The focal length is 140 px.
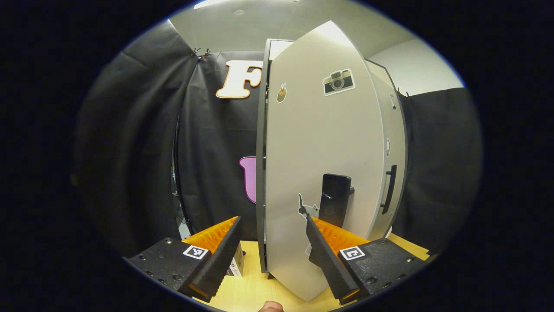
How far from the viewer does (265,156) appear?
32.0 centimetres

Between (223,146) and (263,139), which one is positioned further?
(223,146)

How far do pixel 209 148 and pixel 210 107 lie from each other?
24.9 cm

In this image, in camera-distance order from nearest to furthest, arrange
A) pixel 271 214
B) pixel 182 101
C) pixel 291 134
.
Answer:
pixel 291 134
pixel 271 214
pixel 182 101

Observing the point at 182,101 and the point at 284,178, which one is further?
the point at 182,101

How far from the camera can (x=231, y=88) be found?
0.620 m

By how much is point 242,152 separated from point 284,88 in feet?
1.518

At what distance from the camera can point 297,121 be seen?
23.0 centimetres

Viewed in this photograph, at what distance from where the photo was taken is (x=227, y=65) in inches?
23.88

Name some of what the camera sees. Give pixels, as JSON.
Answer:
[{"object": "black bar handle", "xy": [334, 203]}]

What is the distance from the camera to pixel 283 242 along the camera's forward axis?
0.262 metres

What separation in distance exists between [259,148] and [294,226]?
0.682 ft

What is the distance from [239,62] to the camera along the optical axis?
24.19 inches

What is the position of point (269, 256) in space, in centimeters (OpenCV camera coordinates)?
(-1.9, 33.2, 31.7)

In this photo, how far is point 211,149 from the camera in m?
0.651

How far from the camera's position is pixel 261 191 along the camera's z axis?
318mm

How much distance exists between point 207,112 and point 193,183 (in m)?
0.426

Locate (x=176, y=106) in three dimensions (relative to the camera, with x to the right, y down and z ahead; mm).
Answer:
(-501, -296, 522)
